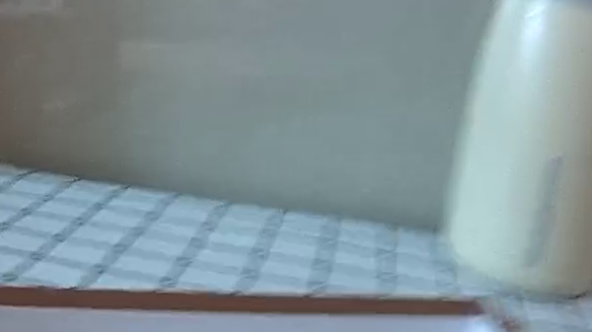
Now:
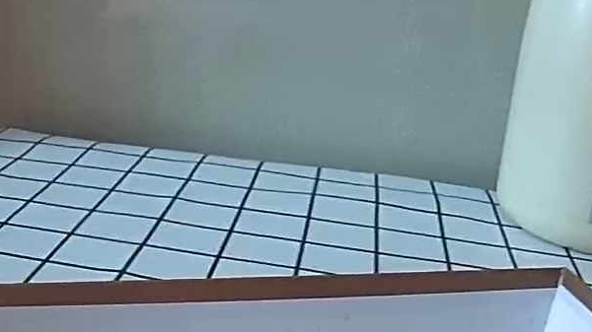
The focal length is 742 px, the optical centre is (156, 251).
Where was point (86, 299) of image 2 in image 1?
[45, 303]
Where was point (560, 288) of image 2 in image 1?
[478, 316]
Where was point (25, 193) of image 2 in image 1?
[0, 219]
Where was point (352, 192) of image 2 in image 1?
[308, 231]
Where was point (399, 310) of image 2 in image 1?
[321, 329]
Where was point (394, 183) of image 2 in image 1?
[349, 225]
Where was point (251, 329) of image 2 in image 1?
out of view
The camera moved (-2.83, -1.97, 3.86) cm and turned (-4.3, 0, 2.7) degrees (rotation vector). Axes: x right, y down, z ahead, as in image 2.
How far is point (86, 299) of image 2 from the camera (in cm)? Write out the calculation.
Same point in image 1: (45, 303)
Lens distortion: small
With the camera's turn undone = (45, 303) rotated by (4.3, 0, -2.7) degrees = (47, 252)
Shift in y = 252 - 299 = -47 px
Pixels from centre = 252 - 251 = 1 px
Depth = (focal length · move down - pixels from centre · move ahead) / shift = (742 · (-1.97) - 1 · 3.86) / (-47) = (-1461.74 - 3.86) / (-47) = -1465.6 / (-47) = 31.2 cm
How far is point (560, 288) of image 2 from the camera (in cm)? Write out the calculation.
Same point in image 1: (478, 316)
Lens distortion: too large to triangulate
Estimated depth ≈ 33.8 cm
